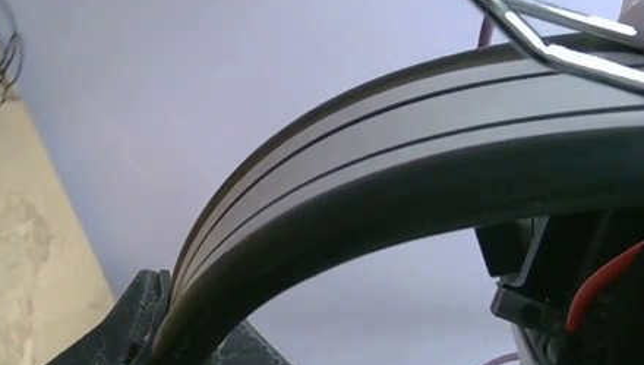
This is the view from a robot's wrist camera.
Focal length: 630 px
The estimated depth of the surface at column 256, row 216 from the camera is 84 millimetres.
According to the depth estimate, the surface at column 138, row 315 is 104 millimetres from the camera.
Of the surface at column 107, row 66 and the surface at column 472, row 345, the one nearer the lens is the surface at column 107, row 66.
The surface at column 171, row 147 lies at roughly 749 millimetres from the camera.
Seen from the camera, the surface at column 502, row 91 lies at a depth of 83 millimetres.
